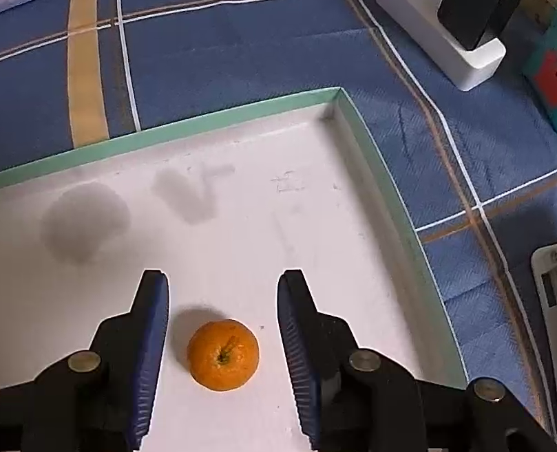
From the camera, how far is point 116,113? Reply in plain English.
Answer: The distance from the camera to point 116,113 is 25.6 centimeters.
Camera distance of point 528,119? Reply in plain English.
Answer: From the viewpoint of this photo, point 528,119 is 28.1 centimeters away.
depth from camera for point 518,74
Reply in plain English.
Answer: The photo places point 518,74 at a depth of 29.8 centimeters.
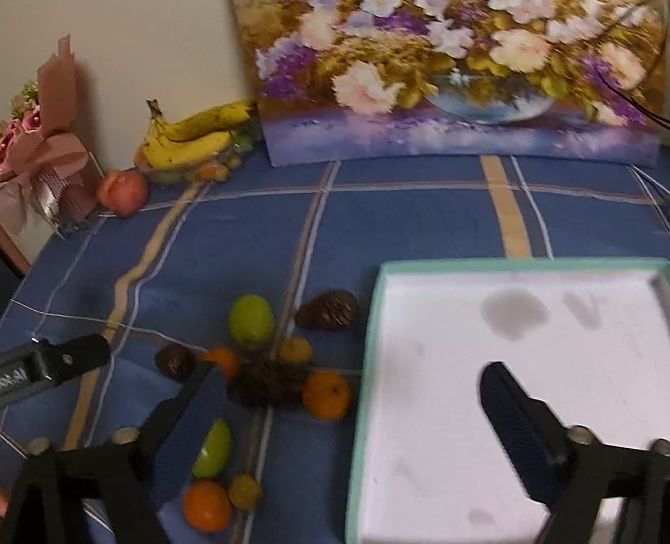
From the camera, how far is point 254,503? Reply in plain English.
Answer: The distance from the camera to point 254,503 is 18.8 centimeters.
Camera distance of point 380,262? Reply in plain English.
Answer: From the viewpoint of this photo, point 380,262 is 31.2 centimeters away.
depth from camera for point 171,378
Reply in plain English.
Answer: The photo places point 171,378 at a depth of 26.9 centimeters.
